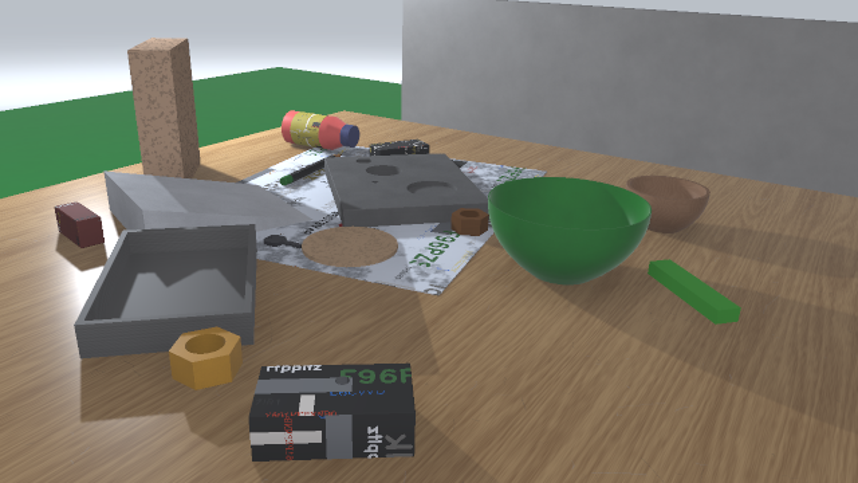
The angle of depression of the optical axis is 22 deg.
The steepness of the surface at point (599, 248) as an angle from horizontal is 76 deg.
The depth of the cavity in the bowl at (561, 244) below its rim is 63 millimetres.
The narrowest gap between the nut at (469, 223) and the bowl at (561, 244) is 43 millimetres.
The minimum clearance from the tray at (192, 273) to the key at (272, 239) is 13 millimetres.
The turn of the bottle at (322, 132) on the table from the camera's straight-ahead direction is 64 deg.
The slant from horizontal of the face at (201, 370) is 90 deg.
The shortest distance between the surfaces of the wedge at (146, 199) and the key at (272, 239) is 24 millimetres.
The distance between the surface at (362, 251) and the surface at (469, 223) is 113 millimetres.
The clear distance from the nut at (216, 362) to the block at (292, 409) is 36 millimetres.
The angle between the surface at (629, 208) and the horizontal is 79 deg.
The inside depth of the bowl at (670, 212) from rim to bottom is 40 millimetres.
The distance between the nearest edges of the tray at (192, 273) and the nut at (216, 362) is 6 millimetres.
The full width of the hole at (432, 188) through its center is 55 millimetres.
